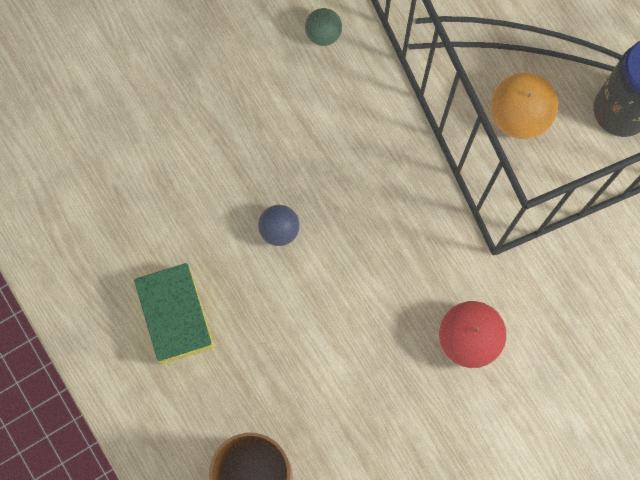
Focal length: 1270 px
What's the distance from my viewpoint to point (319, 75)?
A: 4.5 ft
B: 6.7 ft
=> A
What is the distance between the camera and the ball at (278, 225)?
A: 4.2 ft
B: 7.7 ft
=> A
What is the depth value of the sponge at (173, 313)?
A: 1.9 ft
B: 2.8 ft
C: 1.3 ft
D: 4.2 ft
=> D
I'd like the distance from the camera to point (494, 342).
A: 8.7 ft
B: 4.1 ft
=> B
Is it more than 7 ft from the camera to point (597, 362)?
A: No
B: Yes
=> A
